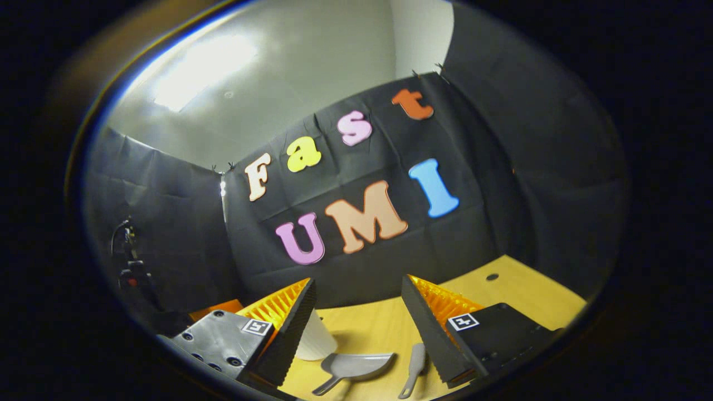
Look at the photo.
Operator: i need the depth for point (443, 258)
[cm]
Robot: 68.4
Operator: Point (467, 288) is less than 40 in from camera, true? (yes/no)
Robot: Yes.
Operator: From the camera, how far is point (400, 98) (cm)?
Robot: 80.2
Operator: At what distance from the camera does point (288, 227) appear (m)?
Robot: 0.939
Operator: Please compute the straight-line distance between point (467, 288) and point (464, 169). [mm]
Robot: 560
